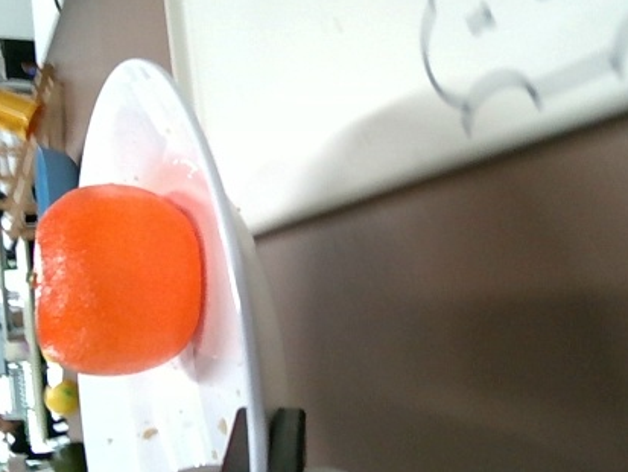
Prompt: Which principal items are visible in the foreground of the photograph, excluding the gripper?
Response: An orange fruit, a white plate and a flat white surface bearing dark line markings are visible.

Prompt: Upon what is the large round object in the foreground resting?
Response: A white plate

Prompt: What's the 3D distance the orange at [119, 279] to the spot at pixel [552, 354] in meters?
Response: 0.142 m

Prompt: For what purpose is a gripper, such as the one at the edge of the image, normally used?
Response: Grasping and holding objects

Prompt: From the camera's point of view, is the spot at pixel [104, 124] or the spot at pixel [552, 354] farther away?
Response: the spot at pixel [104, 124]

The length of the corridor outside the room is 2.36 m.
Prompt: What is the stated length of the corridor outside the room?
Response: The stated length of the corridor is 2.36 m.

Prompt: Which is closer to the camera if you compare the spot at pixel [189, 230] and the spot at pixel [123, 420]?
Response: the spot at pixel [189, 230]

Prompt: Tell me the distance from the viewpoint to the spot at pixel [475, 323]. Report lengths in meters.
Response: 0.208 m

